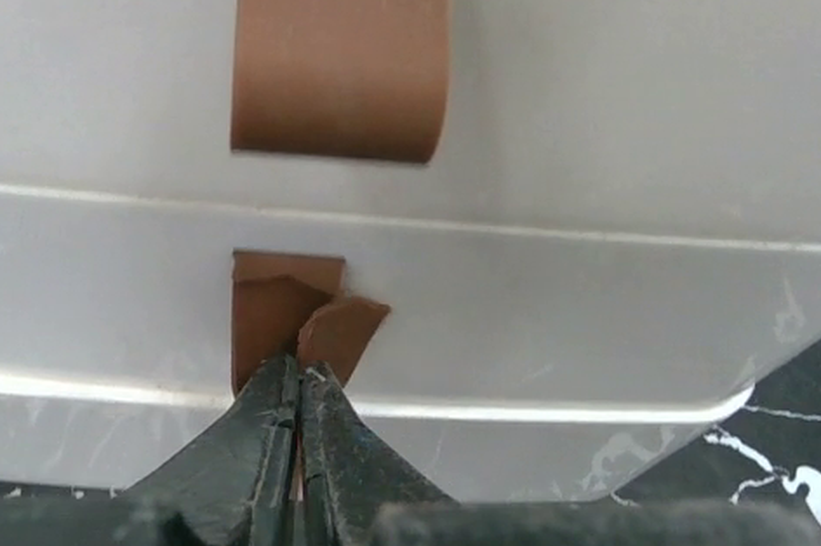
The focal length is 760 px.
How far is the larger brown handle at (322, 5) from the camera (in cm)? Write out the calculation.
Real span ≈ 2.4 cm
Edge pixels: (239, 0), (449, 13)
Apparent span = √((449 - 239)² + (13 - 0)²) = 210 px
Depth = focal length · real span / apparent span = 760 · 2.4 / 210 = 8.7 cm
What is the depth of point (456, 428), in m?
0.198
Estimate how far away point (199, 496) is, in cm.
8.0
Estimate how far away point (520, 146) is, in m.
0.120
